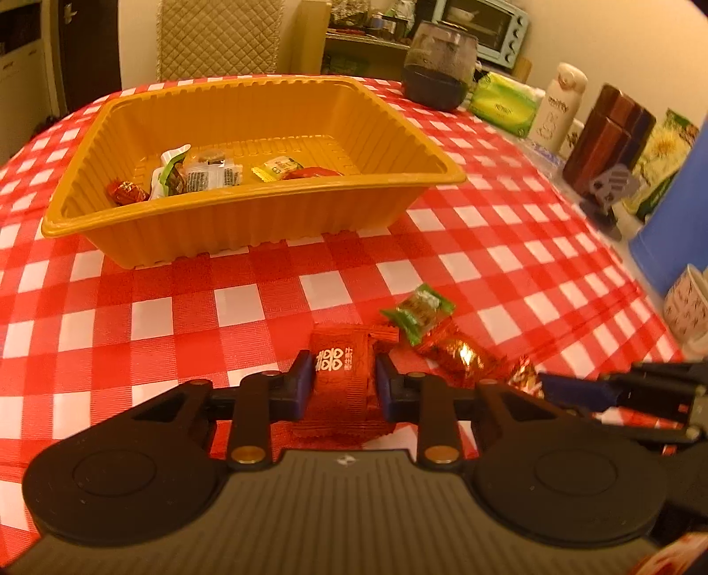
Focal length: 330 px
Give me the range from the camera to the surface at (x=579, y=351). 8.2 inches
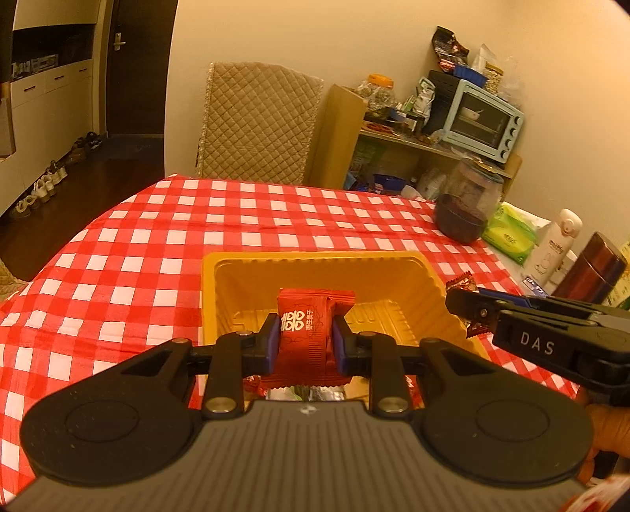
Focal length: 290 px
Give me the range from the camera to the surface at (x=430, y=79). 44.5 inches
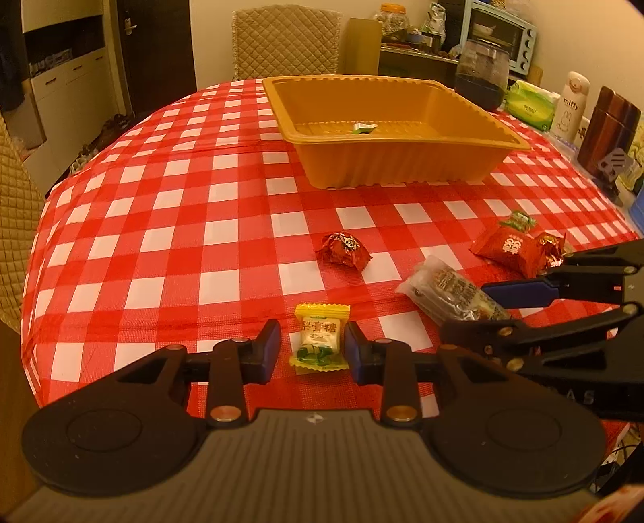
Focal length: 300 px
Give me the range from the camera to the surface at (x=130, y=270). 7.8 inches
